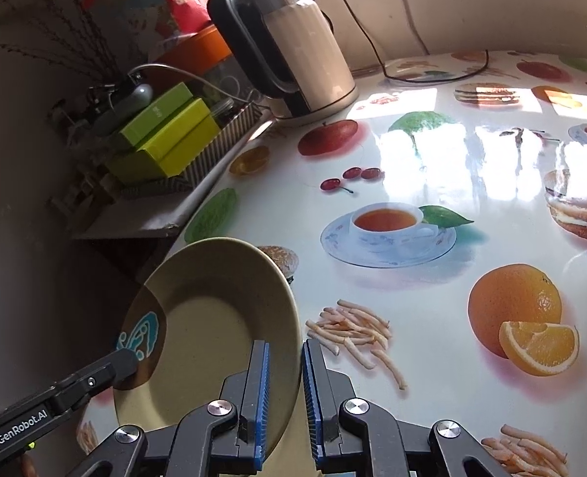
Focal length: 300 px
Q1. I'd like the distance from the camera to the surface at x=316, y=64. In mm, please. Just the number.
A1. 369

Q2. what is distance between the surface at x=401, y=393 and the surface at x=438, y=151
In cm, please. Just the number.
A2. 22.4

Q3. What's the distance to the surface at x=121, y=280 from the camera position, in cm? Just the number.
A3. 96.7

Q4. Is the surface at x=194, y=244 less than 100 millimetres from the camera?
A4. no

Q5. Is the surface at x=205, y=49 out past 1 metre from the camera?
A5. no

